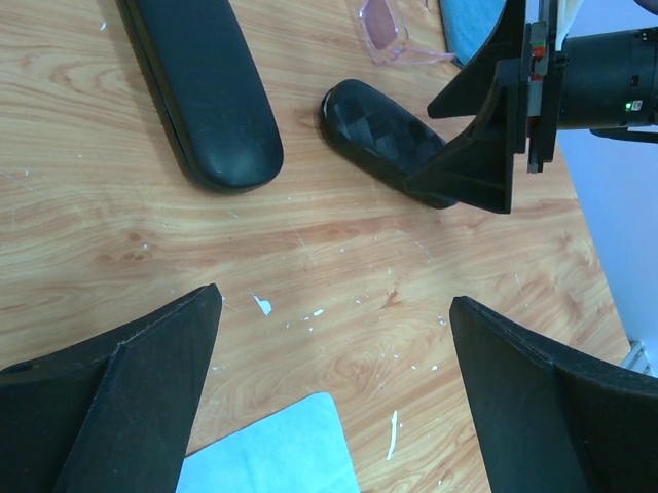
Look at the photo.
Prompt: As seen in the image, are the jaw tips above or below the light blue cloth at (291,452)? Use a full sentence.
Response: The jaw tips appear above the light blue cloth at (291,452) in the image.

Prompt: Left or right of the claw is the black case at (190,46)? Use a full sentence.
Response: In the photo, the black case at (190,46) is found to the left of the gripper.

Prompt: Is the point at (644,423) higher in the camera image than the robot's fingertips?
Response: No.

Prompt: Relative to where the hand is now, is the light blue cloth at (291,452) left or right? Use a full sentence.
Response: From the hand's current position, the light blue cloth at (291,452) is to the left.

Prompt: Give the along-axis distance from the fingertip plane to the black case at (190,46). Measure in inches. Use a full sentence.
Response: Along where the gripper points, the separation between its tips and the black case at (190,46) is 6.0 inches.

